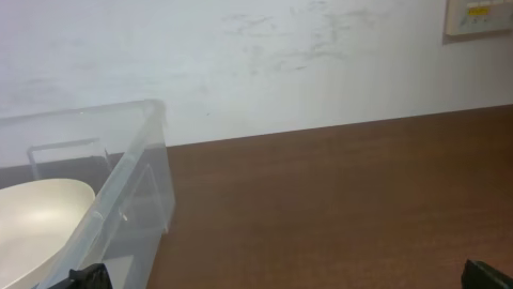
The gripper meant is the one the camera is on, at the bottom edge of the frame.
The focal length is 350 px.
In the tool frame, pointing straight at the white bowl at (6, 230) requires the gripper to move down.
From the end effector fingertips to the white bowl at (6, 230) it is 41.6 cm.
